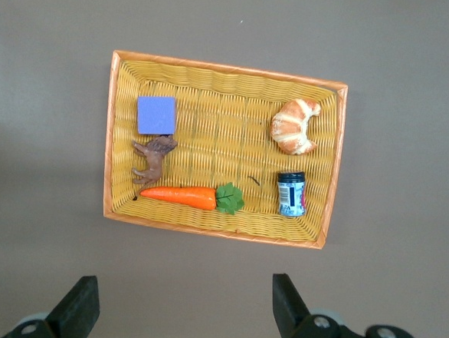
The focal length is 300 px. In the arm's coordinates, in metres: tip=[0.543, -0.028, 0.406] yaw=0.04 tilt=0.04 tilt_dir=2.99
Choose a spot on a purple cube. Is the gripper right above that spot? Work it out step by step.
Purple cube: at (155, 110)
Spot straight below the gripper: (207, 179)
Gap right in the picture ≈ -0.080 m
Gap up in the picture ≈ 0.123 m
Picture right, in the arm's axes = (cos(yaw), sin(yaw)) = (cos(0.04), sin(0.04)) = (0.999, 0.040)
Picture up, in the arm's axes = (-sin(yaw), cos(yaw)) = (-0.040, 0.999)
Move = gap right × picture right + gap up × picture up = -0.080 × (0.999, 0.040) + 0.123 × (-0.040, 0.999) = (-0.085, 0.120) m
New position = tip + move = (0.543, -0.028) + (-0.085, 0.120) = (0.458, 0.092) m
Length of the move = √((-0.085)² + 0.120²) = 0.147 m
Lined up (within 0.02 m)? 0.147 ≥ 0.02, so no
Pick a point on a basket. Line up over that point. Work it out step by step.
Basket: at (227, 104)
Spot straight below the gripper: (207, 179)
Gap right in the picture ≈ 0.040 m
Gap up in the picture ≈ 0.138 m
Picture right, in the arm's axes = (cos(yaw), sin(yaw)) = (cos(0.04), sin(0.04)) = (0.999, 0.040)
Picture up, in the arm's axes = (-sin(yaw), cos(yaw)) = (-0.040, 0.999)
Move = gap right × picture right + gap up × picture up = 0.040 × (0.999, 0.040) + 0.138 × (-0.040, 0.999) = (0.034, 0.139) m
New position = tip + move = (0.543, -0.028) + (0.034, 0.139) = (0.577, 0.111) m
Length of the move = √(0.034² + 0.139²) = 0.143 m
Already lined up (within 0.02 m)? 0.143 ≥ 0.02, so no
